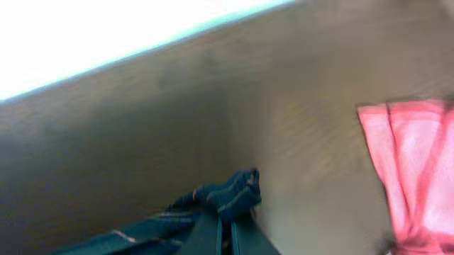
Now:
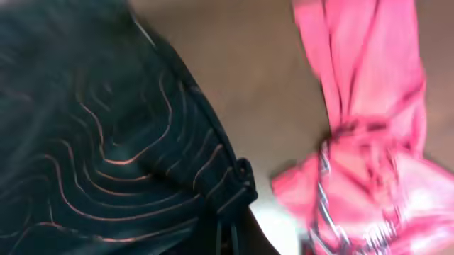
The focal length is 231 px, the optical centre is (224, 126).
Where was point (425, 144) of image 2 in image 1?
out of view
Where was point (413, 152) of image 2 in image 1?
out of view
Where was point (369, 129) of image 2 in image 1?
[443, 249]
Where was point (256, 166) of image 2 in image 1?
out of view
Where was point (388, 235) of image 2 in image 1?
out of view
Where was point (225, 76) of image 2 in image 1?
[288, 162]
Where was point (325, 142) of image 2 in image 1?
[389, 251]
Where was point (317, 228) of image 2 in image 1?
out of view
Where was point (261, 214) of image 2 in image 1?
out of view
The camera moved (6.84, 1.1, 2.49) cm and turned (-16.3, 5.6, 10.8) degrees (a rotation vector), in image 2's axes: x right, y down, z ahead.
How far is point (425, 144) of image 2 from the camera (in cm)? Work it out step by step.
In image 1: out of view, so can't triangulate
Depth: about 36.3 cm
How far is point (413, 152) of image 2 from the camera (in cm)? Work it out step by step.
In image 1: out of view, so can't triangulate
Depth: about 35.5 cm
